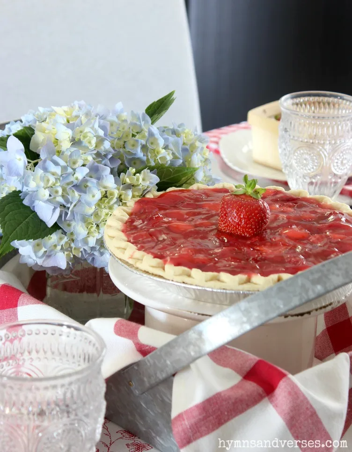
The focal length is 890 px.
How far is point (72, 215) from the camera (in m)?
0.80
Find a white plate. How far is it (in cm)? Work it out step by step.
Pixel: (244, 156)
Endpoints: (222, 137), (285, 181)
Size in the image = sqrt((285 - 222)^2 + (181 - 137)^2) = 77 px
Actual size: about 10.5 cm
Depth = focal length * actual size / size in the image = 890 * 10.5 / 77 = 121.4 cm
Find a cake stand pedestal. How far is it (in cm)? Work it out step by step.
Pixel: (191, 312)
Endpoints: (112, 280), (312, 349)
Size in the image = sqrt((312 - 112)^2 + (349 - 280)^2) = 212 px
Actual size: about 17.1 cm
Depth = focal length * actual size / size in the image = 890 * 17.1 / 212 = 71.8 cm
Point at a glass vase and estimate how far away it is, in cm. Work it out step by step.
Pixel: (87, 295)
Endpoints: (47, 286), (132, 304)
Size in the image = sqrt((132 - 47)^2 + (304 - 286)^2) = 87 px
Actual size: about 8.4 cm
Depth = focal length * actual size / size in the image = 890 * 8.4 / 87 = 85.9 cm
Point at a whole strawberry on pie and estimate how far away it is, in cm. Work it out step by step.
Pixel: (244, 210)
Endpoints: (234, 233), (256, 179)
Size in the image = sqrt((256 - 234)^2 + (233 - 179)^2) = 58 px
Actual size: about 4.9 cm
Depth = focal length * actual size / size in the image = 890 * 4.9 / 58 = 75.2 cm
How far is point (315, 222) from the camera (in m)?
0.79
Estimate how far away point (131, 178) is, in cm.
83.1
